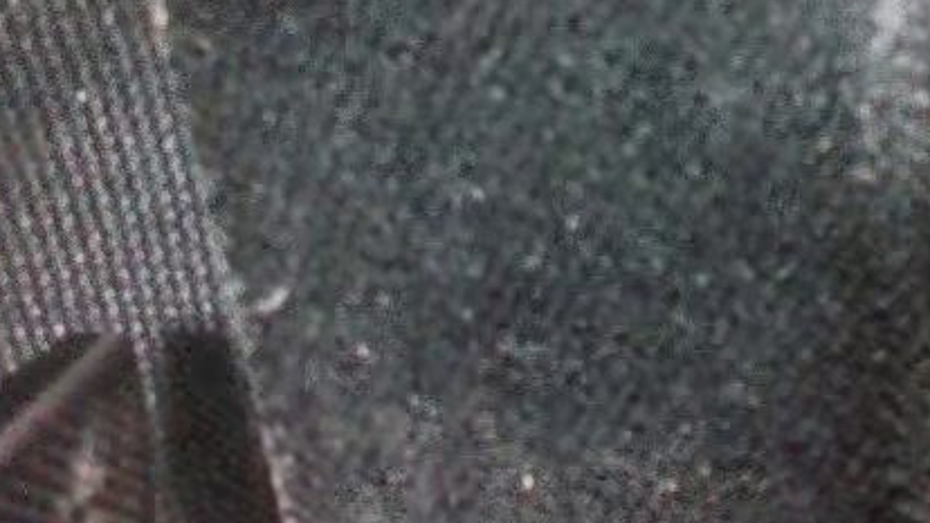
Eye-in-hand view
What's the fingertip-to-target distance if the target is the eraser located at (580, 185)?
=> 3.4 cm
